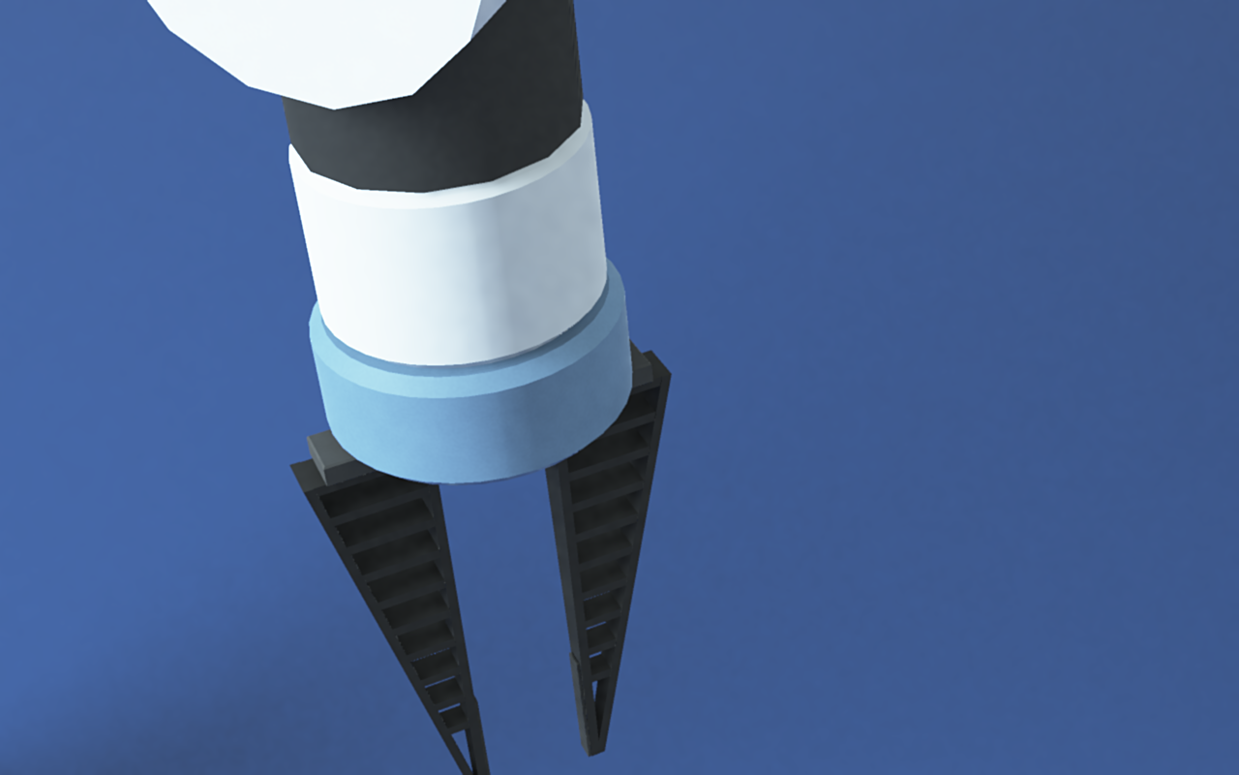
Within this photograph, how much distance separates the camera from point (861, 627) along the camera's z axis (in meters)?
0.984

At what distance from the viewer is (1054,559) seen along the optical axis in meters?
1.032

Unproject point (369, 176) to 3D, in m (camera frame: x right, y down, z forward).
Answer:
(-0.052, -0.044, 0.396)

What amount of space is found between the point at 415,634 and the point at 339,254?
0.421 ft

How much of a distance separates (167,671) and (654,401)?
520mm

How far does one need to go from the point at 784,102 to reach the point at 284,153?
0.360 m

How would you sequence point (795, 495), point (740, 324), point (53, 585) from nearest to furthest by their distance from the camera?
point (53, 585), point (795, 495), point (740, 324)

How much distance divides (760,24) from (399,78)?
1114 millimetres

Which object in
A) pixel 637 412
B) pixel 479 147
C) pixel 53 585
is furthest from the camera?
pixel 53 585

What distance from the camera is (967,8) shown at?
1488 mm

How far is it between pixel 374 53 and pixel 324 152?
0.044m

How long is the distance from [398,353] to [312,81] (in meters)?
0.072

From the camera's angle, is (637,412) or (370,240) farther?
(637,412)

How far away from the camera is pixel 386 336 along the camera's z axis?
41.8cm

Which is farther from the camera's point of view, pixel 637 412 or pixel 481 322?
pixel 637 412

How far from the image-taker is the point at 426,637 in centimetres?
49.8

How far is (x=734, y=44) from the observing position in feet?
4.662

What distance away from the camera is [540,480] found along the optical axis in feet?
3.445

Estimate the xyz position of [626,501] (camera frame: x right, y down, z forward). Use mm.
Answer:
(2, 30, 505)

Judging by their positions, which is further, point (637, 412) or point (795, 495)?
point (795, 495)

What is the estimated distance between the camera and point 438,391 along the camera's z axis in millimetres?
420

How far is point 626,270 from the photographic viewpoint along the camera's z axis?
1.200m

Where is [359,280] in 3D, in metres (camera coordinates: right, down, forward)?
(-0.057, -0.023, 0.413)
